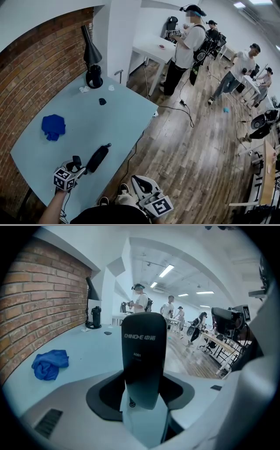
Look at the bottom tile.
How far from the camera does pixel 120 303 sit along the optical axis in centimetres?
225.3

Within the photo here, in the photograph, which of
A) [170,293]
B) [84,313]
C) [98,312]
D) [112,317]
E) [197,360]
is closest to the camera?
[98,312]

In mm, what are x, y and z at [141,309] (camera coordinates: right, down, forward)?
(34, -641, 1465)

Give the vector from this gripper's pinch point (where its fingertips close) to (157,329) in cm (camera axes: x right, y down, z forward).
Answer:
(0.9, -6.1, -5.0)

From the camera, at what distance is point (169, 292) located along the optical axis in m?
4.33

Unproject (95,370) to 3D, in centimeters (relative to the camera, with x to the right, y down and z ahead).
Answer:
(-17.1, 12.9, 21.5)

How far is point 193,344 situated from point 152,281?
14.787 ft

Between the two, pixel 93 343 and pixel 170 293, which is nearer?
pixel 93 343

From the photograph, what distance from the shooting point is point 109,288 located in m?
0.75

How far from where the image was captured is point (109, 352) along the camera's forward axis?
0.33 meters

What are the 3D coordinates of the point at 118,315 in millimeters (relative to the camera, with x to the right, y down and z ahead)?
(-463, -457, 1331)

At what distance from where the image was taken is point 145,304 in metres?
1.40

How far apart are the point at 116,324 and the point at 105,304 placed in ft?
4.53

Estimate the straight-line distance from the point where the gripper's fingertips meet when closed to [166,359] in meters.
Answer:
1.68

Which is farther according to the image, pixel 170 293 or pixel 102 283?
pixel 170 293

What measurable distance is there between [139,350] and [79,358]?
332mm

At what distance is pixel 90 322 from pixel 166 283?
503.5 centimetres

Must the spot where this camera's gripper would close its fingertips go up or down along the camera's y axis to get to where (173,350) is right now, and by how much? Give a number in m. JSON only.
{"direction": "down", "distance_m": 0.367}

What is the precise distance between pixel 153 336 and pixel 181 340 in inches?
135.66

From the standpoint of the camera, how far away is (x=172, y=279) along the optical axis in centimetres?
274.3

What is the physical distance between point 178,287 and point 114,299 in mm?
4535

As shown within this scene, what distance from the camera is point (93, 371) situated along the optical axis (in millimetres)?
207

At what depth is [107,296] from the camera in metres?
0.78

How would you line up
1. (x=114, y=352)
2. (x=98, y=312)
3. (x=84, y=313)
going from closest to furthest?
(x=114, y=352) → (x=98, y=312) → (x=84, y=313)

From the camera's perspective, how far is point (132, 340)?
75 mm

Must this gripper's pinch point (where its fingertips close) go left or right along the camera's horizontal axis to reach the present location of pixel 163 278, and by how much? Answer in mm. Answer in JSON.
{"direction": "right", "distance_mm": 1374}

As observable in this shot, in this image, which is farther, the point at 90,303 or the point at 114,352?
the point at 90,303
